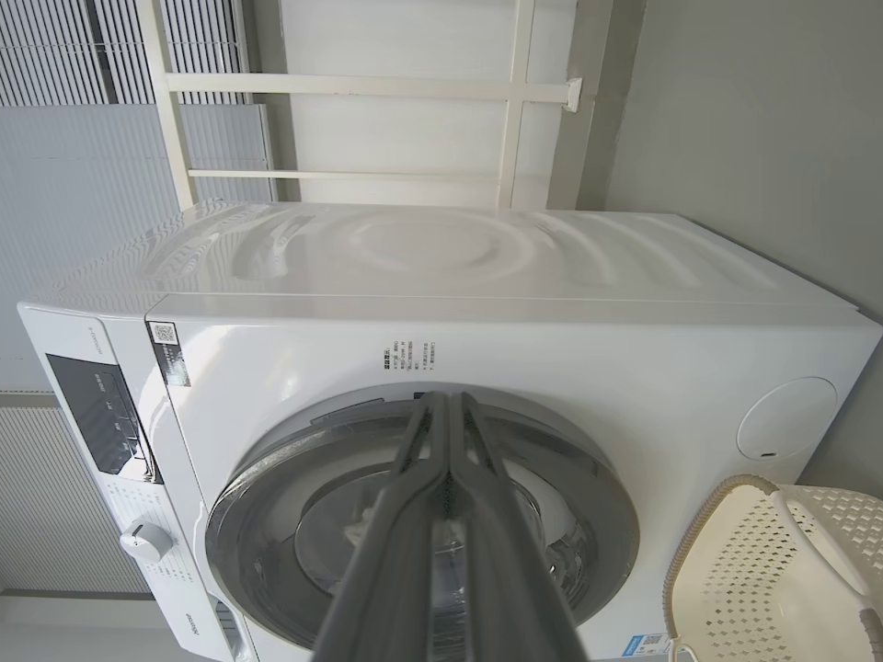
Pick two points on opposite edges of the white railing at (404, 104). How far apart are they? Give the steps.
True span ≈ 91.3 cm
Edge pixels: (156, 104), (577, 104)
Span in pixels = 577 - 156 = 421 px
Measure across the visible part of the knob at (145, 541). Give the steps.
True span ≈ 5.1 cm
Edge pixels: (129, 525), (161, 557)
Span in pixels = sqrt((161 - 129)^2 + (557 - 525)^2) = 45 px
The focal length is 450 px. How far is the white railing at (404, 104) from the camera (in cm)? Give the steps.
Depth = focal length * true span / span in pixels = 450 * 91.3 / 421 = 97.6 cm
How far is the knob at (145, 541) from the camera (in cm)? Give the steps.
Depth = focal length * true span / span in pixels = 450 * 5.1 / 45 = 51.0 cm
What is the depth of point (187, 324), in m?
0.374
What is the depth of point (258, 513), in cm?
43.9
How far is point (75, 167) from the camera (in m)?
1.073
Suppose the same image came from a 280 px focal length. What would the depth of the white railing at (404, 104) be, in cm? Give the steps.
Depth = focal length * true span / span in pixels = 280 * 91.3 / 421 = 60.7 cm
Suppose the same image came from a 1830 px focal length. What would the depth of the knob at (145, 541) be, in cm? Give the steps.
Depth = focal length * true span / span in pixels = 1830 * 5.1 / 45 = 207.4 cm
